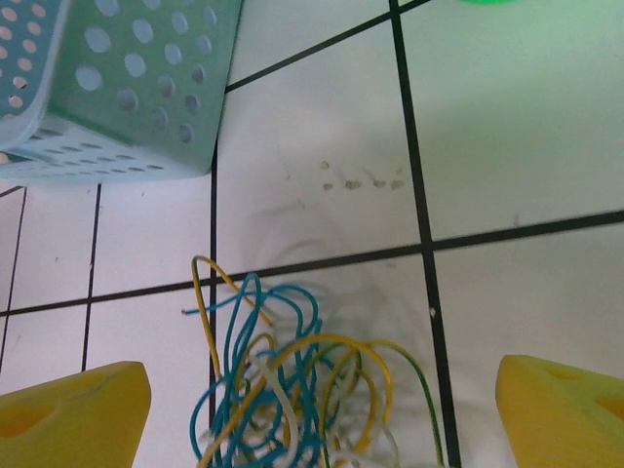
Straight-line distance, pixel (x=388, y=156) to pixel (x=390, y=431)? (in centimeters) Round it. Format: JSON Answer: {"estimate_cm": 10}
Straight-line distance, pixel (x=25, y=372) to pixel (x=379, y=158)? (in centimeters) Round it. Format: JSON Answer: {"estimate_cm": 26}
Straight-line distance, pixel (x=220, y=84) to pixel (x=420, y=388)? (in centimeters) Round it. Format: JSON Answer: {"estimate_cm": 16}
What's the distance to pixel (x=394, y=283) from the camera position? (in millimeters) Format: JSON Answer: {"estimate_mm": 137}
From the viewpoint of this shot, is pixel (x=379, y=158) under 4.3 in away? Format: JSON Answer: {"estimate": false}
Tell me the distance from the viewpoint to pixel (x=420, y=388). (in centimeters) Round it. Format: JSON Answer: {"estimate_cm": 13}
